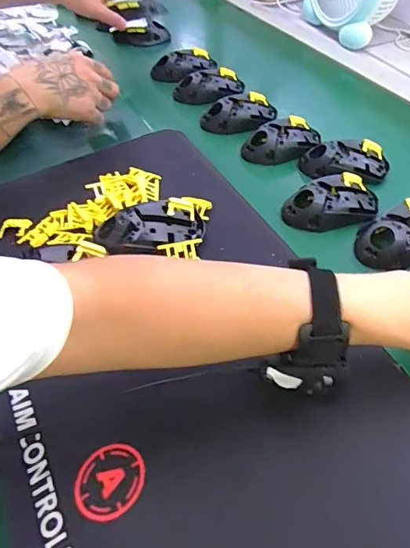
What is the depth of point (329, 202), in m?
0.502
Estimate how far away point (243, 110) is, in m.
0.642
